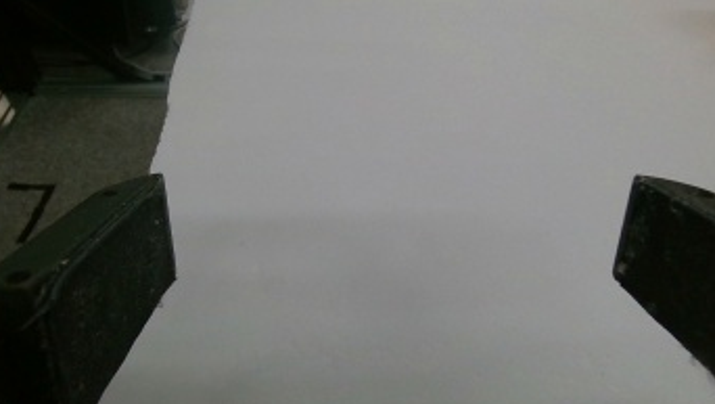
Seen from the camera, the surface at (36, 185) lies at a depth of 118 cm.
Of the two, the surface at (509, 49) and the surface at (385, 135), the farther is the surface at (509, 49).
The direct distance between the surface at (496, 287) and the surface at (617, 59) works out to 24 cm.
